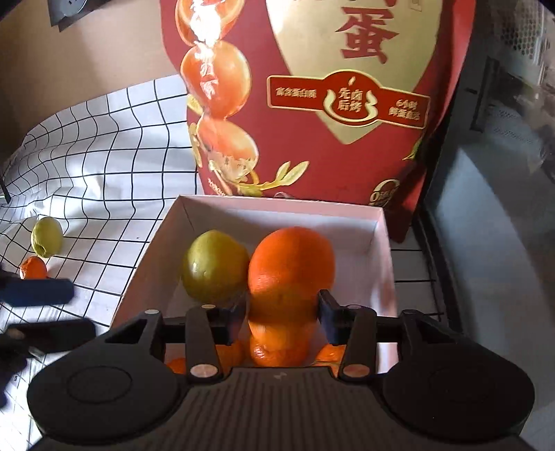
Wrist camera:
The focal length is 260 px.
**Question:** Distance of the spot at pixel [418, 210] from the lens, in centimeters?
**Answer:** 26.1 centimeters

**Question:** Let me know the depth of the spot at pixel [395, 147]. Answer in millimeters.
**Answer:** 169 millimeters

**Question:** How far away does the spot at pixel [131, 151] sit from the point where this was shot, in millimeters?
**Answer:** 313 millimeters

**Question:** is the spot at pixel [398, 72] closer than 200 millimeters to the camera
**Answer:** yes

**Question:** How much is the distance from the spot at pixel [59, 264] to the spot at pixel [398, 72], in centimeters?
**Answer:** 45.1 centimeters

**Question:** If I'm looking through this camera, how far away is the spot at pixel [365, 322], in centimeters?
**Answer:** 8.5 centimeters

